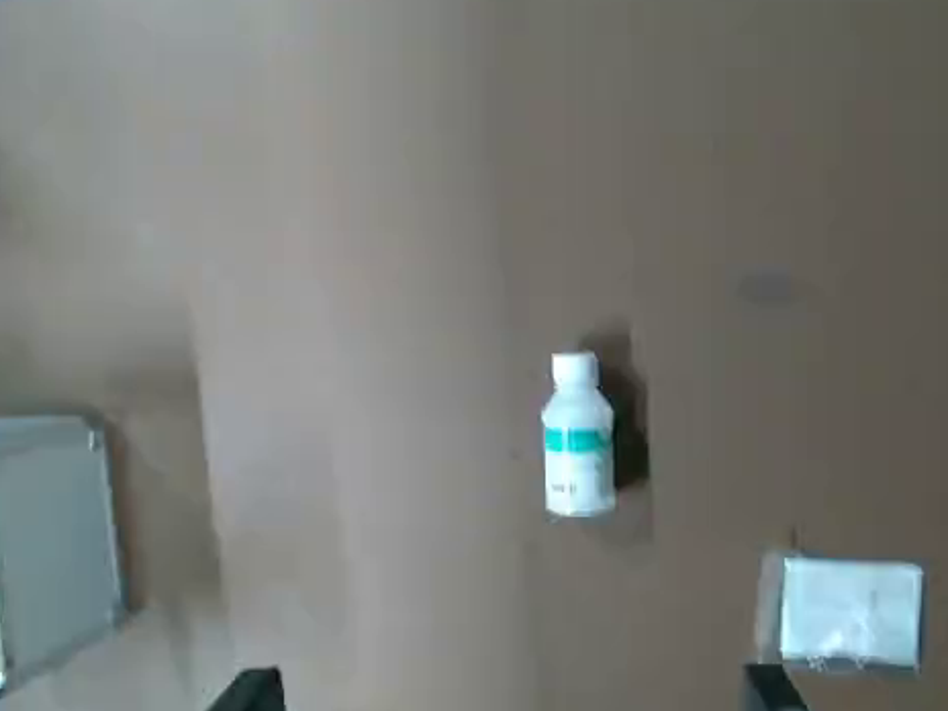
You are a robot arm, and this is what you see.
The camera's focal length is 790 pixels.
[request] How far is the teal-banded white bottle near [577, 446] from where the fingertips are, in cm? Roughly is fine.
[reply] about 33 cm
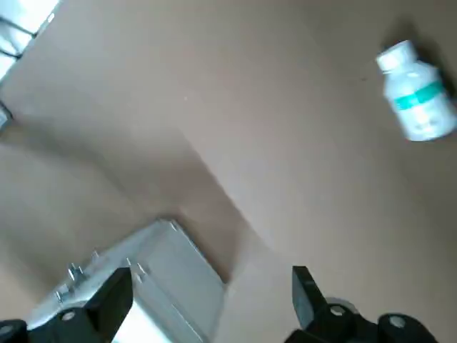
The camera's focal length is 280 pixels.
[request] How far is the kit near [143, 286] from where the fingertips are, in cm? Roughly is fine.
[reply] about 19 cm
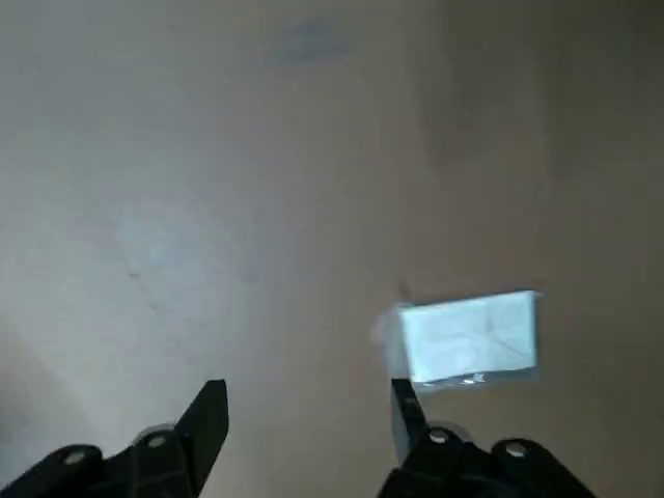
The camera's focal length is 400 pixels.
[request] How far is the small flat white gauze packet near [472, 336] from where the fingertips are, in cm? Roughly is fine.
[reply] about 17 cm
